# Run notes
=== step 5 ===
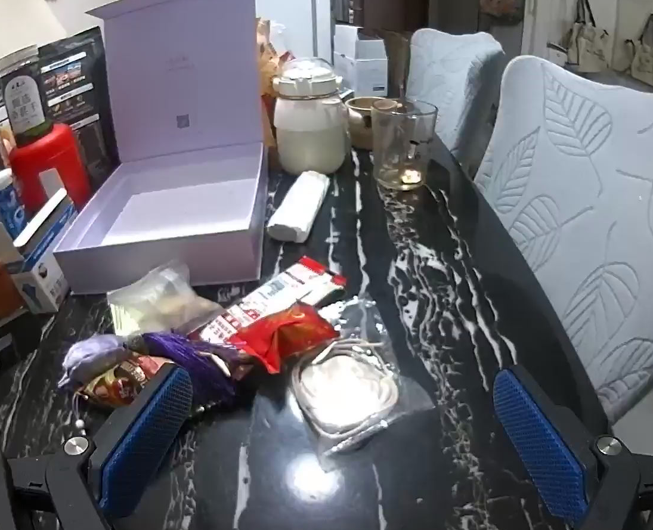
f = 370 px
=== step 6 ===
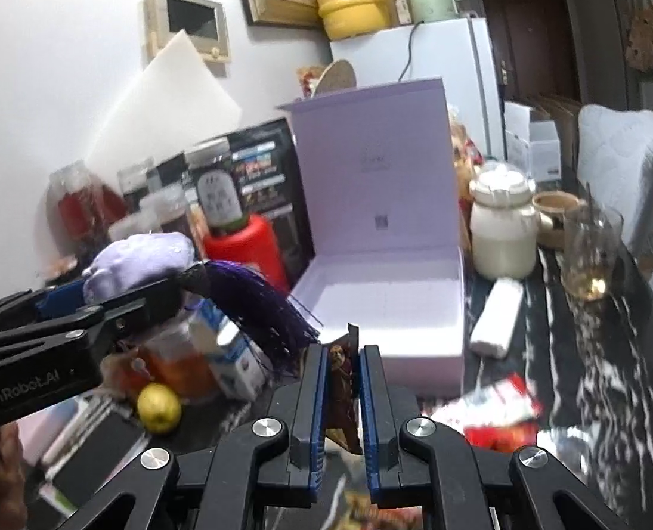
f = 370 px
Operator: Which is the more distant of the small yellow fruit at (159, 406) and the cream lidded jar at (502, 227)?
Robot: From the camera's viewpoint, the farther of the small yellow fruit at (159, 406) and the cream lidded jar at (502, 227) is the cream lidded jar.
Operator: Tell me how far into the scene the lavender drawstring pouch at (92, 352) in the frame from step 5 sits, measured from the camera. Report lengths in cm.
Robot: The range from the camera to the lavender drawstring pouch at (92, 352) in the frame from step 5 is 21.1 centimetres.
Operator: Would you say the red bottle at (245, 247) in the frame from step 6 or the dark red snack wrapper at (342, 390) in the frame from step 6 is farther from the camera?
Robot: When the red bottle at (245, 247) in the frame from step 6 and the dark red snack wrapper at (342, 390) in the frame from step 6 are compared by camera distance, the farther is the red bottle.
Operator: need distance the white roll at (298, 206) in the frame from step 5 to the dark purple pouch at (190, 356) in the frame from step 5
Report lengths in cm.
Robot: The real-world distance between the white roll at (298, 206) in the frame from step 5 and the dark purple pouch at (190, 356) in the frame from step 5 is approximately 23.3 centimetres.
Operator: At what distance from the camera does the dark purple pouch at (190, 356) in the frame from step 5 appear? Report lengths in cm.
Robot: The estimated depth of the dark purple pouch at (190, 356) in the frame from step 5 from the camera is 23.0 centimetres.
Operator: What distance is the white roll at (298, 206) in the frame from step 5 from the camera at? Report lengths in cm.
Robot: The photo places the white roll at (298, 206) in the frame from step 5 at a depth of 41.5 centimetres.
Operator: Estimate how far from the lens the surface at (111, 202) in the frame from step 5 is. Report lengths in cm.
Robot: Looking through the camera, the surface at (111, 202) in the frame from step 5 is about 43.7 centimetres away.
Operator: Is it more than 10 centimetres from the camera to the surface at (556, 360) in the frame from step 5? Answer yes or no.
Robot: Yes
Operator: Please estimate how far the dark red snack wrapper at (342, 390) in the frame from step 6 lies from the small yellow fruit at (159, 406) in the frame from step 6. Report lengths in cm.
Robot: The dark red snack wrapper at (342, 390) in the frame from step 6 and the small yellow fruit at (159, 406) in the frame from step 6 sit about 32.9 centimetres from each other.
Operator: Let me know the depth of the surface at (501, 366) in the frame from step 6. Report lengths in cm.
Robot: The range from the camera to the surface at (501, 366) in the frame from step 6 is 35.8 centimetres.
